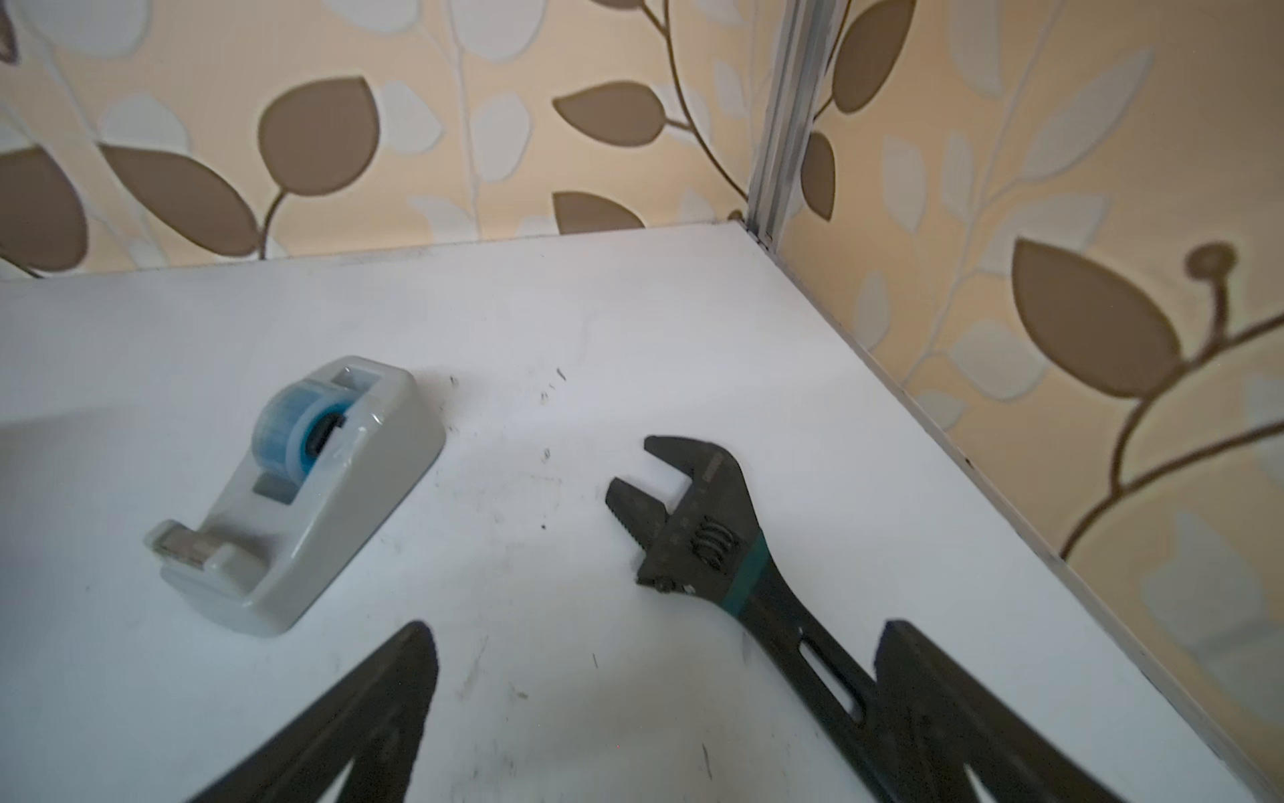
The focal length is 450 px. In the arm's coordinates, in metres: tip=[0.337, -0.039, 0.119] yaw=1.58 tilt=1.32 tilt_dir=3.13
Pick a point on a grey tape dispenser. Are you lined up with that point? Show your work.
Grey tape dispenser: at (350, 436)
Going straight down, the gripper lands at: (633, 772)
Gap right in the image ≈ -0.134 m
Gap up in the image ≈ 0.104 m
Image right, in the arm's axes = (cos(yaw), sin(yaw)) = (cos(1.58), sin(1.58)) = (-0.009, 1.000)
Image up, in the arm's axes = (-sin(yaw), cos(yaw)) = (-1.000, -0.009)
Move = gap right · image right + gap up · image up = -0.134 · (-0.009, 1.000) + 0.104 · (-1.000, -0.009) = (-0.103, -0.135) m
Target = tip + move = (0.337, -0.039) + (-0.103, -0.135) = (0.234, -0.174) m
Length of the move = √((-0.103)² + (-0.135)²) = 0.170 m
Lined up (within 0.02 m)? 0.170 ≥ 0.02, so no
